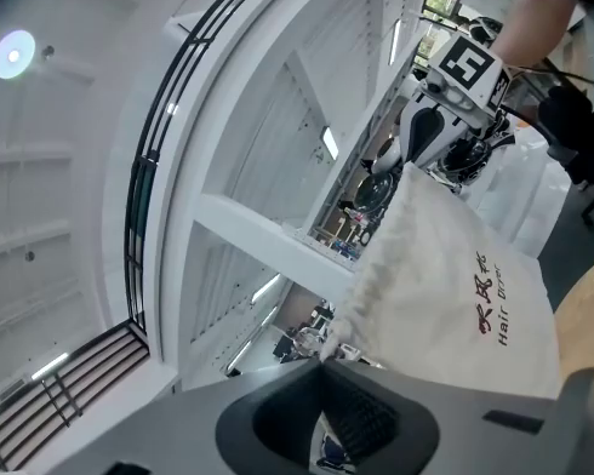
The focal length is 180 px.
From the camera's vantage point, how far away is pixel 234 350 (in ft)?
13.830

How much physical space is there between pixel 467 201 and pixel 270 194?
7.870 feet

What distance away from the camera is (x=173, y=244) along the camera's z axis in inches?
57.40

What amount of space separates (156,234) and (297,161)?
7.370 feet

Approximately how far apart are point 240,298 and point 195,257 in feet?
8.304

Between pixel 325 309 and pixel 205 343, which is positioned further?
pixel 325 309

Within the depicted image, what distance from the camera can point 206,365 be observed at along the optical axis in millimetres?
3338

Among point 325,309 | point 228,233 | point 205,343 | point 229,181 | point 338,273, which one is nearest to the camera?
point 338,273

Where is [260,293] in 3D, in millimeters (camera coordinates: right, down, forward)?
(-723, 1062, 3381)

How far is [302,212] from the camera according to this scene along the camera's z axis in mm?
3697

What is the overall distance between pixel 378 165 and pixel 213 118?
118.5 cm

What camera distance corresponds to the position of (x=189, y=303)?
1816 mm

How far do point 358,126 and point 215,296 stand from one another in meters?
2.899

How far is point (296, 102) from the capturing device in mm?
2017

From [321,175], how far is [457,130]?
335.8cm

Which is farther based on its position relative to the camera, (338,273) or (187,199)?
(187,199)

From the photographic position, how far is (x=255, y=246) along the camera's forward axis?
1.217m

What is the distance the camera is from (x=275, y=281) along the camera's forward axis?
160.21 inches

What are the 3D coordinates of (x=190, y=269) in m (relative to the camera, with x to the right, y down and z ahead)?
(-0.982, 0.268, 1.577)

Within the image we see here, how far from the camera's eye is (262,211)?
282.2 centimetres

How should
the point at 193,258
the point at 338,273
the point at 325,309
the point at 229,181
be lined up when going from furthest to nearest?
1. the point at 325,309
2. the point at 229,181
3. the point at 193,258
4. the point at 338,273

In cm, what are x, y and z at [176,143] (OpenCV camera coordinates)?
(-87.5, -69.9, 119.2)

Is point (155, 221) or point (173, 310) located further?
point (173, 310)
